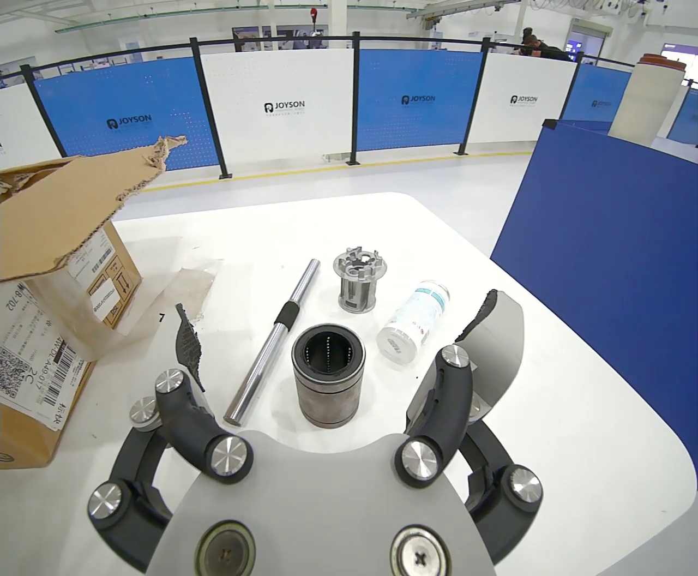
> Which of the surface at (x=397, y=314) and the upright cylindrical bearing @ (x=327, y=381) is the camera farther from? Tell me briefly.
The surface at (x=397, y=314) is farther.
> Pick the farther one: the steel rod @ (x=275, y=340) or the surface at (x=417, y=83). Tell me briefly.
The surface at (x=417, y=83), it's more distant.
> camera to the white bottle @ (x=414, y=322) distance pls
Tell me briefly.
The camera is 0.232 meters from the white bottle @ (x=414, y=322).
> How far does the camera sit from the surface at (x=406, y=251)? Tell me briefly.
I'd estimate 0.395 meters.
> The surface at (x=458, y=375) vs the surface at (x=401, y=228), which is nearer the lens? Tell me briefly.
The nearer one is the surface at (x=458, y=375).
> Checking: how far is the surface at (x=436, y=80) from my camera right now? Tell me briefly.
2.674 meters or so.
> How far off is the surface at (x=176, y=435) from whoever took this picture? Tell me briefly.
0.067 meters.
